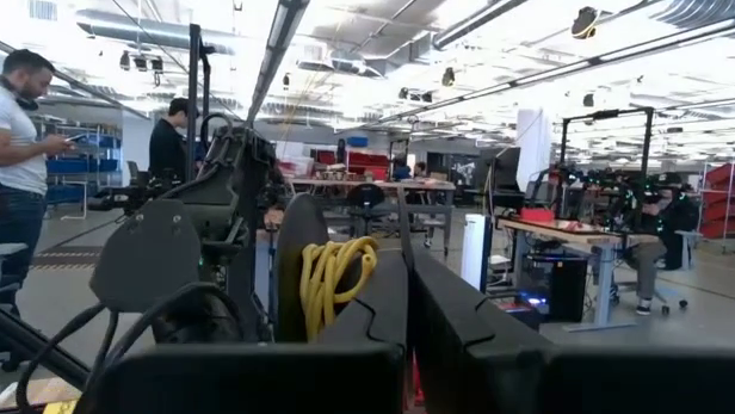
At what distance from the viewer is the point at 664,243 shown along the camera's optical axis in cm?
339.4

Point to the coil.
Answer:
(334, 280)

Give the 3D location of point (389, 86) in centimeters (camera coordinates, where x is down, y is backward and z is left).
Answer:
(-179.7, -569.6, -32.7)

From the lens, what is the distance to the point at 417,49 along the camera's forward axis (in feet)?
17.375

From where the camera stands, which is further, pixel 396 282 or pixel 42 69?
pixel 42 69

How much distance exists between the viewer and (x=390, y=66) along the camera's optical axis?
5.613m

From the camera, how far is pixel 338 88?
5.644 meters

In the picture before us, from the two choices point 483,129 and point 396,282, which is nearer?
point 396,282

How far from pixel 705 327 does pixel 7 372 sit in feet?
15.958

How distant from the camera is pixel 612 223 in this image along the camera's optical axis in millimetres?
3316

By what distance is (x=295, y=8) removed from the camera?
2.970 meters

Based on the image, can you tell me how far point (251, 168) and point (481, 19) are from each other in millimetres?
4400

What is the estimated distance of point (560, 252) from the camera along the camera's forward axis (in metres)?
3.445

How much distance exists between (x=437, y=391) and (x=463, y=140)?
19.386 ft

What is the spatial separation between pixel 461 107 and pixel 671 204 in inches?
117.69

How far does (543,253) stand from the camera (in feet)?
11.319

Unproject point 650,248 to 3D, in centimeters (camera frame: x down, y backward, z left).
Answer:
(35.7, -322.3, -241.7)

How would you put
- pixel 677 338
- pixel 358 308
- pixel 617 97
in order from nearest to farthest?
1. pixel 358 308
2. pixel 677 338
3. pixel 617 97
